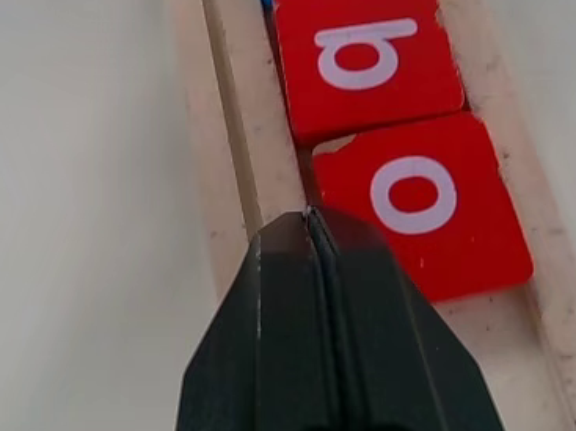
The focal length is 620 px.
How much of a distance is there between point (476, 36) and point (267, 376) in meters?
0.08

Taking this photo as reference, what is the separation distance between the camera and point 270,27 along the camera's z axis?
0.11 metres

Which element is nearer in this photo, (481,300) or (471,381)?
(471,381)

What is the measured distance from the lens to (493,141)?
10.8 cm

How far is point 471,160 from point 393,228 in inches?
0.71

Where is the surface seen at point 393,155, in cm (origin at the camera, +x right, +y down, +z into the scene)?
(1.8, -1.0, 10.4)

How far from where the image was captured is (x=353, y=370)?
0.06 metres

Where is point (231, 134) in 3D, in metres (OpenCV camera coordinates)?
(-0.011, -0.015, 0.116)

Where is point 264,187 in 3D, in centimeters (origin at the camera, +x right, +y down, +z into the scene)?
(-0.4, -0.5, 11.3)

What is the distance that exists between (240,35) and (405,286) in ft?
0.21

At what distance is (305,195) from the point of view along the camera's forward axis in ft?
0.36

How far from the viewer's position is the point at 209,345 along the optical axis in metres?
0.07

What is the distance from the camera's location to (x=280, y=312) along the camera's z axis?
0.216 feet

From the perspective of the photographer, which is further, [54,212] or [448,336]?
[54,212]

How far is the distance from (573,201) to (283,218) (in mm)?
66

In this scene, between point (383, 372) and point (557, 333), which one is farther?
point (557, 333)

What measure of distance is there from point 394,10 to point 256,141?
0.112 ft

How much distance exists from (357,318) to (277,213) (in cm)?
4.8

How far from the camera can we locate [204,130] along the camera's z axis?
0.372ft

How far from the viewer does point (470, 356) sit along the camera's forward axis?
0.07 m

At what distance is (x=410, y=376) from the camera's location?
0.06m
